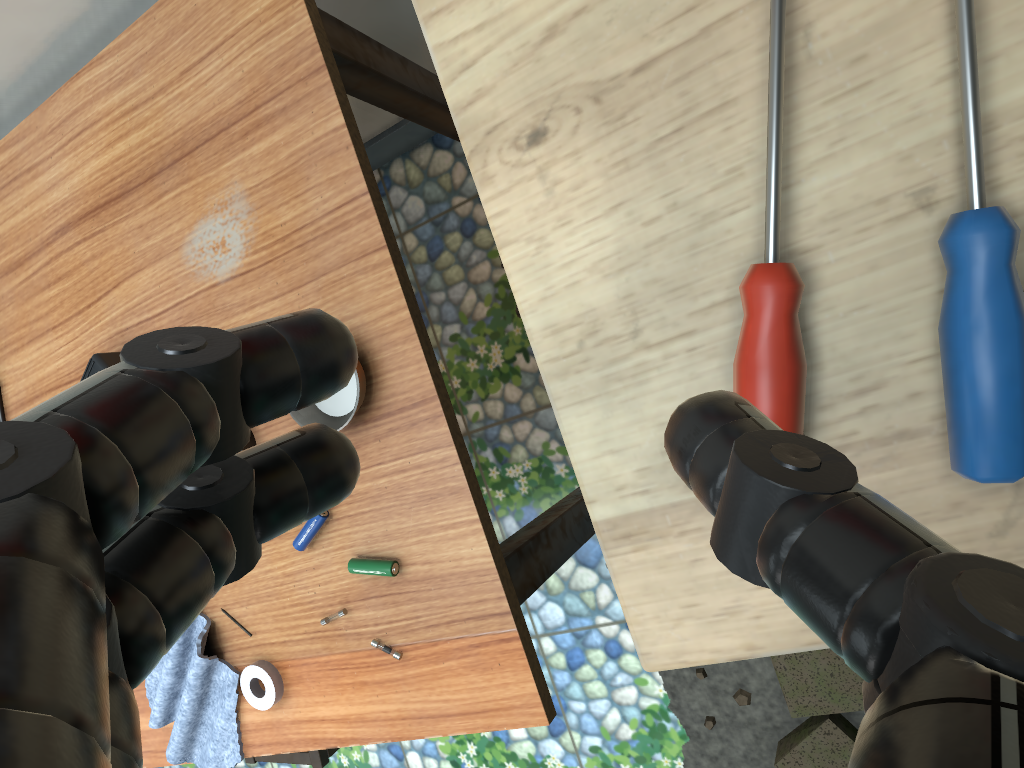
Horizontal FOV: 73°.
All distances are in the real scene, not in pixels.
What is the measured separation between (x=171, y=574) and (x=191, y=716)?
78.8cm

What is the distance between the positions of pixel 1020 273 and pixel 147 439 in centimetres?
25.5

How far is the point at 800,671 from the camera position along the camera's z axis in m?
1.013

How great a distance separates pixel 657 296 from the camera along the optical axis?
0.273 m

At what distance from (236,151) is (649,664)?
0.595m

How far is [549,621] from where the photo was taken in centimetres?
126.9

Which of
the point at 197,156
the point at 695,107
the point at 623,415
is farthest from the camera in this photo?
the point at 197,156

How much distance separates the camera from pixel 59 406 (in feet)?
0.265

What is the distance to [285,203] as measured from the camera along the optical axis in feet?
2.097

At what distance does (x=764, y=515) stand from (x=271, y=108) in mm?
653

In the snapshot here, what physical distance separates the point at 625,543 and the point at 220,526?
0.212 metres

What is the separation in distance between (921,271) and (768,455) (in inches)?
6.72

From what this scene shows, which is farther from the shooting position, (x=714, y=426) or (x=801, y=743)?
(x=801, y=743)

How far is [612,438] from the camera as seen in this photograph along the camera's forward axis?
0.943 ft

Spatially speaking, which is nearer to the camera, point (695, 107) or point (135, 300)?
point (695, 107)

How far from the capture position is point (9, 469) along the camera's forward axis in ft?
0.225

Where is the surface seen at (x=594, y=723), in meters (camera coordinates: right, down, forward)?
(0.150, 0.619, 1.252)

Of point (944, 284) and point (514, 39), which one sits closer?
point (944, 284)

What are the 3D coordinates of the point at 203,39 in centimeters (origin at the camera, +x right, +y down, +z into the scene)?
(-29.6, -33.1, 66.0)

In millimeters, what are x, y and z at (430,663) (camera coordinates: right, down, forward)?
(-74, 254, 625)

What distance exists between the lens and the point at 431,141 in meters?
1.266

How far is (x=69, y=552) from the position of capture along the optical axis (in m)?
0.063

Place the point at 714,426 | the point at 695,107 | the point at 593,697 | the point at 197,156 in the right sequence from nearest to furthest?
the point at 714,426 → the point at 695,107 → the point at 197,156 → the point at 593,697
